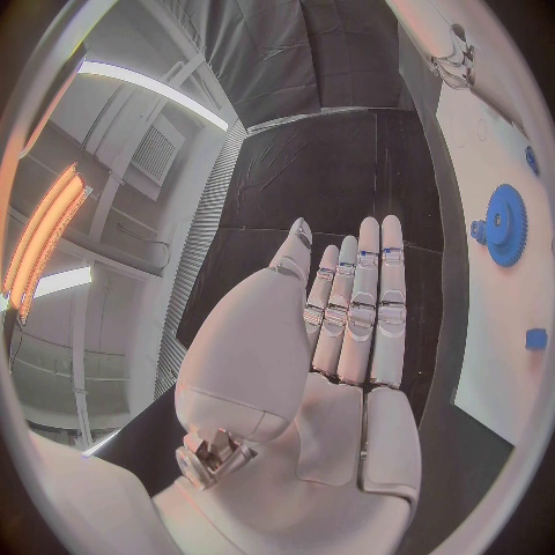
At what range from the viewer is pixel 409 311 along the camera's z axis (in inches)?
19.63

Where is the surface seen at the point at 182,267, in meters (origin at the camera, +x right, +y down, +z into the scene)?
(-0.849, -0.087, 1.212)

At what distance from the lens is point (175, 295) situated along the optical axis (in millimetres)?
1180

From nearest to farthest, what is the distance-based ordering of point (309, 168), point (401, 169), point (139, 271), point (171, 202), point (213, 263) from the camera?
1. point (401, 169)
2. point (309, 168)
3. point (213, 263)
4. point (139, 271)
5. point (171, 202)

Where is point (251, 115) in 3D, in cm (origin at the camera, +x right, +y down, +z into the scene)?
(-23.7, -111.5, 103.3)

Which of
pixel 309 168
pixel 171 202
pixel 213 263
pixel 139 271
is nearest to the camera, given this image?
pixel 309 168

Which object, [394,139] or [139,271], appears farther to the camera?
[139,271]

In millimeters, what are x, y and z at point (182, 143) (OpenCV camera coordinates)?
(-1243, -1392, 1487)

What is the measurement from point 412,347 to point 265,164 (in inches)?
46.64

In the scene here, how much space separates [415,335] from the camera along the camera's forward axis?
0.469 meters

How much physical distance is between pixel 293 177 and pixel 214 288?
0.727 metres

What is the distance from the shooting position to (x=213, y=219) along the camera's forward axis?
1.130m

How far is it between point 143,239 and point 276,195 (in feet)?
5.095

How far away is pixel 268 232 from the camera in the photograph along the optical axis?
849 mm

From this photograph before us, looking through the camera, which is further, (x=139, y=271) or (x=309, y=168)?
(x=139, y=271)

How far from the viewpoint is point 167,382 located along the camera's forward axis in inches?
40.62

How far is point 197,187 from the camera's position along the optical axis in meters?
1.399

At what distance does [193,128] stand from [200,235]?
153.0 cm

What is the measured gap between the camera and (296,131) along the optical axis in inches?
36.82

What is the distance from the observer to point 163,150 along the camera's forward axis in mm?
1314

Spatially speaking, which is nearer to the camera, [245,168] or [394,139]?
[394,139]

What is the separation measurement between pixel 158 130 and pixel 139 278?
1.384 meters

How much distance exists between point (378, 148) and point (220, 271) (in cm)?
111.0
